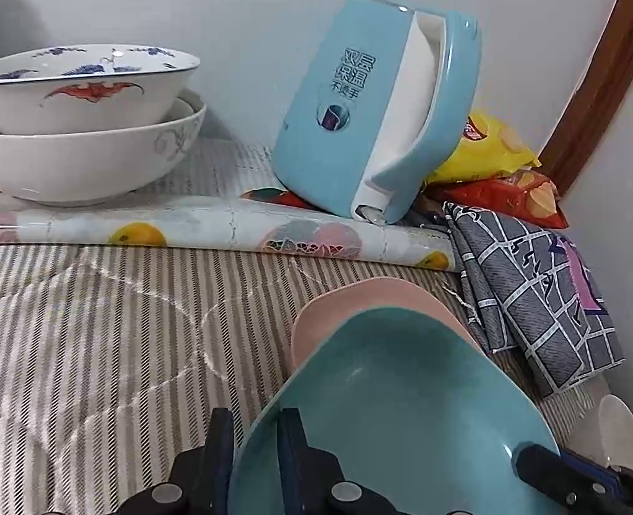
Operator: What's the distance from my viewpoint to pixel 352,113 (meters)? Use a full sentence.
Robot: The camera sees pixel 352,113 at a depth of 0.292 m.
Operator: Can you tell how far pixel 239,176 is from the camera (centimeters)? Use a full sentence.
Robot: The distance from the camera to pixel 239,176 is 35.2 cm.
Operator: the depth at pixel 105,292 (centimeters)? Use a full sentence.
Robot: From the viewpoint of this photo, pixel 105,292 is 20.3 cm away.
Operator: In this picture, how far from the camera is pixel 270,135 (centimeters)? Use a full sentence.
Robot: The depth of pixel 270,135 is 42.5 cm.
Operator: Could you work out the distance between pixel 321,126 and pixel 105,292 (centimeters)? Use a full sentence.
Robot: Going straight from pixel 321,126 to pixel 105,292 covers 21.0 cm.
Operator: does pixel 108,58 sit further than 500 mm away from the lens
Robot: no
